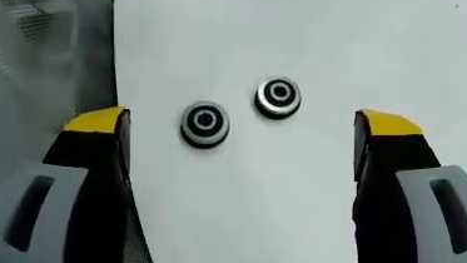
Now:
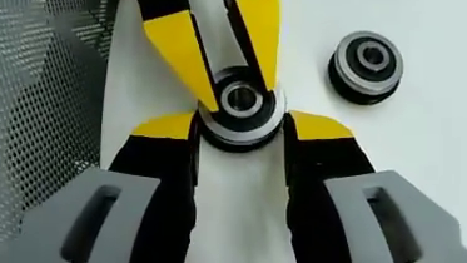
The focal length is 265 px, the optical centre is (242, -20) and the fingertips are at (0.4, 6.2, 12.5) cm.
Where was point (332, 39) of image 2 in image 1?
[257, 79]
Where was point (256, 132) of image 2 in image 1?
[214, 137]
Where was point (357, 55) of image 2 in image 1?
[270, 91]
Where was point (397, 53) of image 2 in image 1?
[297, 88]
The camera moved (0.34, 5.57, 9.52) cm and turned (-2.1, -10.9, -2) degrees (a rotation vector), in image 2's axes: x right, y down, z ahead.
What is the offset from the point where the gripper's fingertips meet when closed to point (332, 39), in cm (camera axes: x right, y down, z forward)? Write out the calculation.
Match in image 1: (257, 79)
Lens distortion: too large to triangulate
Estimated depth ≈ 16.6 cm
Right of the camera ≈ 6.0 cm
Down from the camera ≈ 3.9 cm
From the fingertips = (right, down, depth) - fingertips = (6.0, 3.9, 16.6) - (0.4, 6.2, 12.5) = (5.6, -2.3, 4.1) cm
If I closed now, would that point be between the fingertips? no
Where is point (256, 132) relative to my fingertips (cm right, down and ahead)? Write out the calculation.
Match in image 1: (214, 137)
Lens distortion: too large to triangulate
Estimated depth ≈ 10.3 cm
Right of the camera ≈ 0.6 cm
Down from the camera ≈ 6.7 cm
From the fingertips = (right, down, depth) - fingertips = (0.6, 6.7, 10.3) - (0.4, 6.2, 12.5) = (0.2, 0.5, -2.2) cm
If I closed now, would that point be between the fingertips? yes
